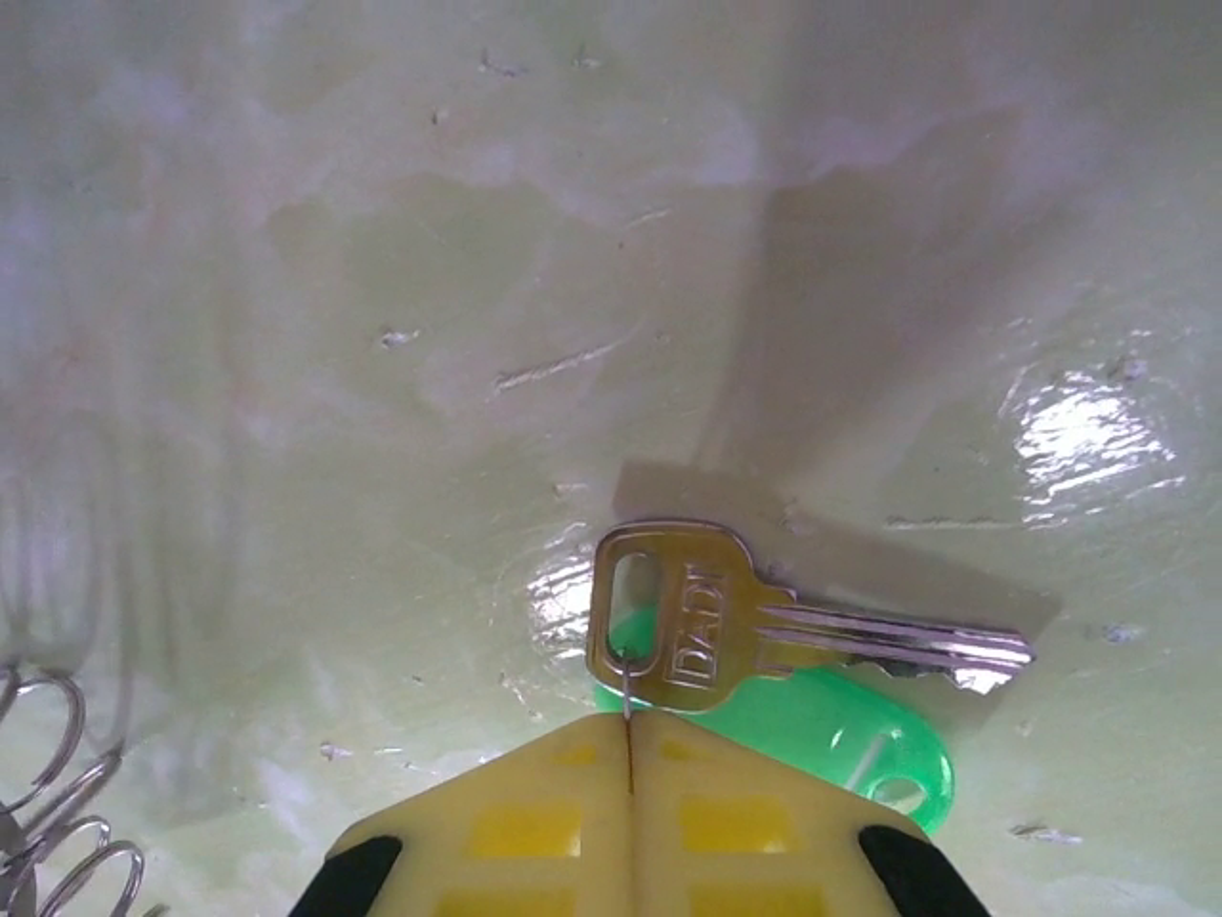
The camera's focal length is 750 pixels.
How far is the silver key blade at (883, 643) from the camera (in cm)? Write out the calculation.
Actual size ≈ 3.0 cm
Edges: (776, 626), (1023, 666)
Size in the image = √((1023 - 776)² + (666 - 626)²) = 250 px
Depth = focal length × actual size / size in the image = 750 × 3.0 / 250 = 9.0 cm
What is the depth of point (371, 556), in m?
0.107
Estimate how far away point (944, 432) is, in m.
0.081
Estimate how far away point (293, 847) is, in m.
0.136
